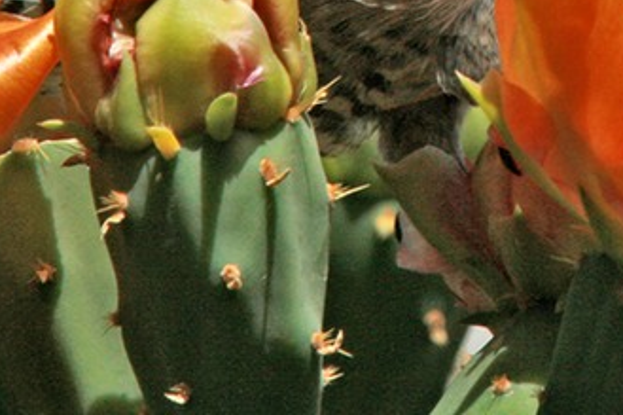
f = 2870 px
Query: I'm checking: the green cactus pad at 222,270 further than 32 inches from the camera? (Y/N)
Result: N
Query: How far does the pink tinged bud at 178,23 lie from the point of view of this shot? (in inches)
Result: about 18.3 inches
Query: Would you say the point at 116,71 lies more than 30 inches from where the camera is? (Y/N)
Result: N
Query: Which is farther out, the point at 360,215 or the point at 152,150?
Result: the point at 360,215
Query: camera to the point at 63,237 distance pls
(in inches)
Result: about 20.2 inches
